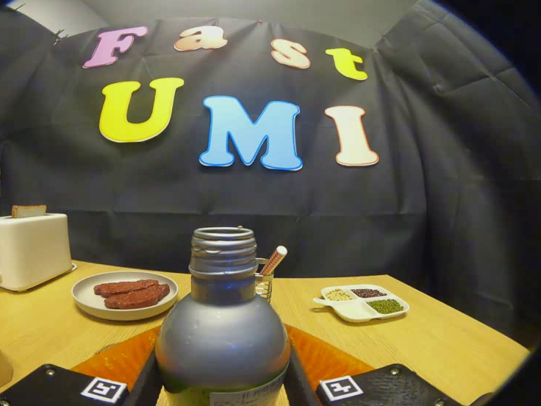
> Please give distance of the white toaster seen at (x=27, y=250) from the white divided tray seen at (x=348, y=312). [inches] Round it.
About 24 inches.
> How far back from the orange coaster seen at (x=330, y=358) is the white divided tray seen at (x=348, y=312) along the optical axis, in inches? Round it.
About 10 inches.
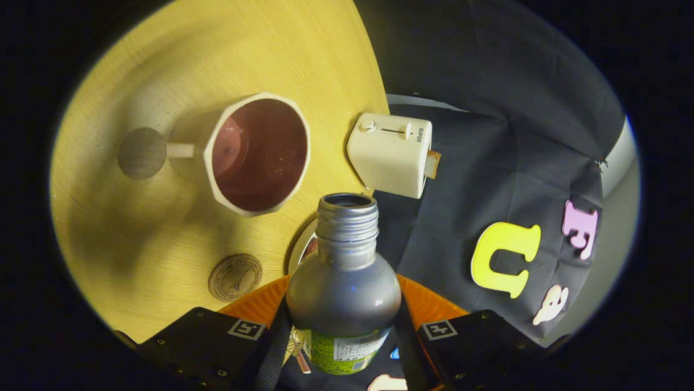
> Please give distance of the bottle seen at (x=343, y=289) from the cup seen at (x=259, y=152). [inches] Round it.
About 6 inches.
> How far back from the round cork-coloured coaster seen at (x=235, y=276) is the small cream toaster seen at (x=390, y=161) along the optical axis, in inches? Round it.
About 6 inches.
